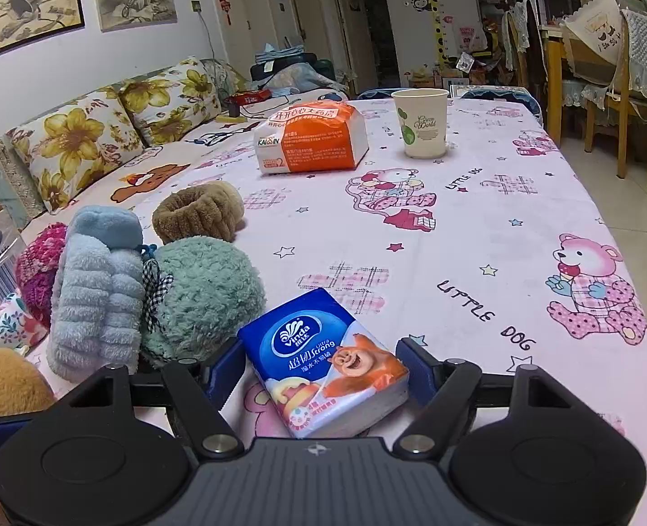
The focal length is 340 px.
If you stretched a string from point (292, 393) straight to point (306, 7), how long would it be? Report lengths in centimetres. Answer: 370.6 centimetres
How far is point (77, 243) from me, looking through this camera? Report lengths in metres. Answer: 0.135 metres
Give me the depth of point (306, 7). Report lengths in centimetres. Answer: 269.0 centimetres
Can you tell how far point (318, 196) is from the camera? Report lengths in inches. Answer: 13.0 inches
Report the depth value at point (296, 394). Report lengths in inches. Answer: 4.4 inches
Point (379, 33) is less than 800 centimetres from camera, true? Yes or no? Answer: yes
